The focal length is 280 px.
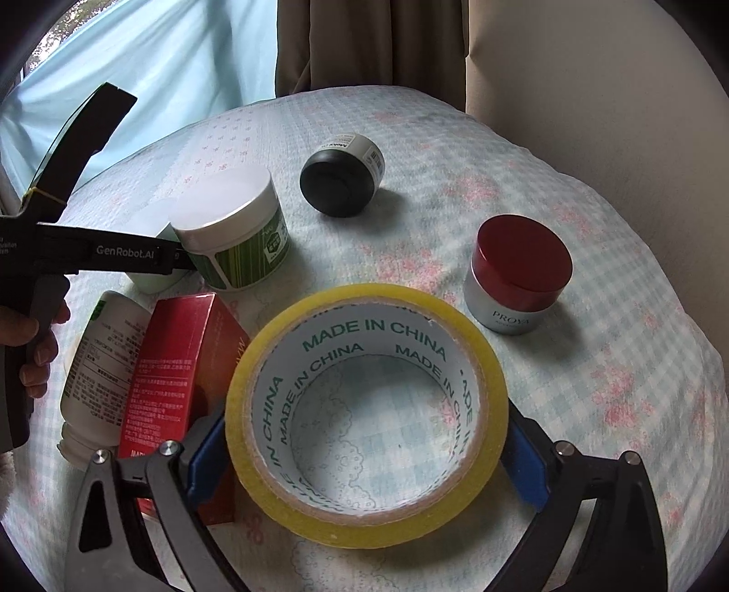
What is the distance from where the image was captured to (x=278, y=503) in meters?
0.07

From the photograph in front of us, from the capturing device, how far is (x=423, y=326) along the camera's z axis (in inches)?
4.13

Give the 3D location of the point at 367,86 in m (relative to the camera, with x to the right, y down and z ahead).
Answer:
(0.006, -0.478, 0.451)

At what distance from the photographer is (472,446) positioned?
7.3 centimetres

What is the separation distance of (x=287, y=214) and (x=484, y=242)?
0.480 feet

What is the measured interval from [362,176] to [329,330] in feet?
0.36

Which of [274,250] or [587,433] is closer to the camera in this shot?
[587,433]

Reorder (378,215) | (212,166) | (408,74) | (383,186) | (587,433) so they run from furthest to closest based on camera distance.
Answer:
1. (408,74)
2. (212,166)
3. (383,186)
4. (378,215)
5. (587,433)

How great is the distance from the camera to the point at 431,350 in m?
0.11

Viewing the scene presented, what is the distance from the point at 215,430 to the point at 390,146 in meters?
0.29

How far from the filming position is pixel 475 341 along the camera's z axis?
0.307 ft

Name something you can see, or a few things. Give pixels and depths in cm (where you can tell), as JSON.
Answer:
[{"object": "yellow tape roll", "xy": [364, 410], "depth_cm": 11.8}, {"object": "red-lidded silver jar", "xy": [520, 273], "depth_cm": 11.1}, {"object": "white lid", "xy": [232, 232], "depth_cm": 12.8}, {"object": "red box", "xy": [173, 378], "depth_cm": 8.9}, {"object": "white bottle", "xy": [105, 373]}]

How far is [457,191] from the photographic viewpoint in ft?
0.67

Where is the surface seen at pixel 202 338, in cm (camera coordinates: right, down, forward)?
(-6.6, 1.1, 10.0)

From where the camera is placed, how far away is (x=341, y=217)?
191 mm

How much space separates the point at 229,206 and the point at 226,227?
1.4cm

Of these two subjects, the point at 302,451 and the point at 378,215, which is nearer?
the point at 302,451

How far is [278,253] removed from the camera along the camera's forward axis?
0.537 ft
